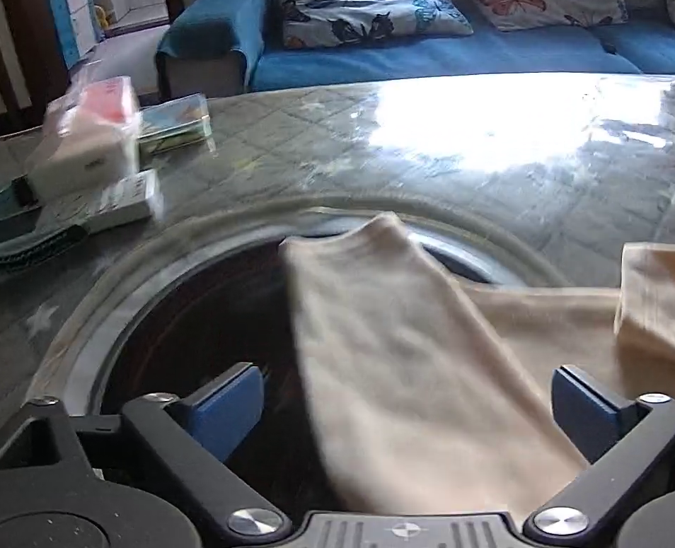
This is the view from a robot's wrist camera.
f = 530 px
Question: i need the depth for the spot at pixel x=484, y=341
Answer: around 23 cm

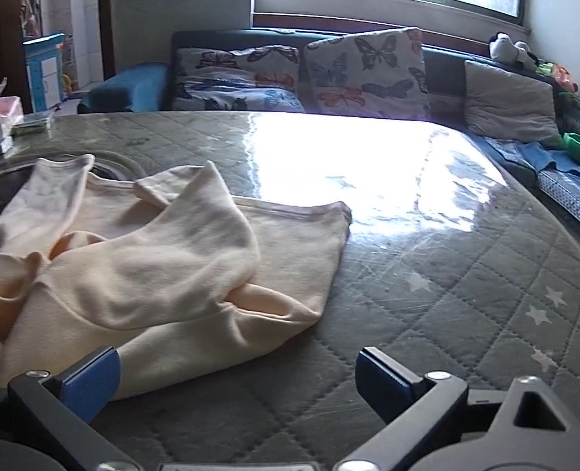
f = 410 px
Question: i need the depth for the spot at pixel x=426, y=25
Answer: around 253 cm

